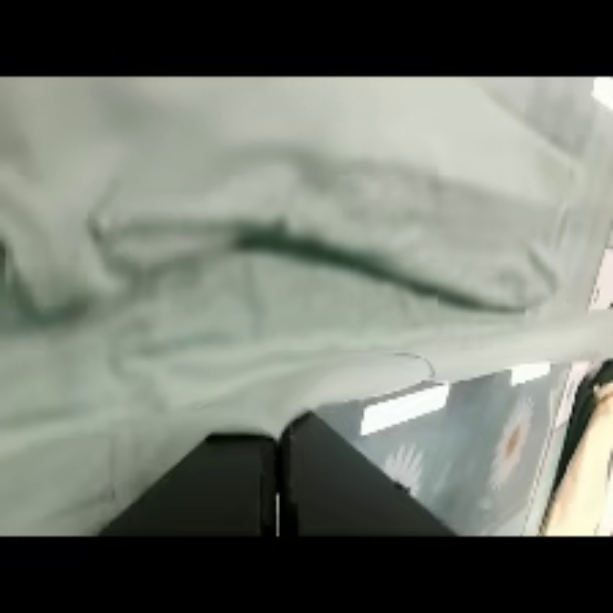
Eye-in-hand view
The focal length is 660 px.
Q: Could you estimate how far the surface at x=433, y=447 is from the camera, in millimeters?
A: The surface at x=433, y=447 sits about 597 millimeters away.
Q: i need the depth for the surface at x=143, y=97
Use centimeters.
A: Roughly 25.4 centimeters from the viewpoint.
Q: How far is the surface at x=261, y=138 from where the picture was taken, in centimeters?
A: Depth: 30.9 centimeters.
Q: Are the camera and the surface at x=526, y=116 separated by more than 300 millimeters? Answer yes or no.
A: Yes.
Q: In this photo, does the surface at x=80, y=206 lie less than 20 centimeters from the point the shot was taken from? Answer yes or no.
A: No.
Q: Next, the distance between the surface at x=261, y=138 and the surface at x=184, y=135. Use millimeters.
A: The distance is about 47 millimeters.
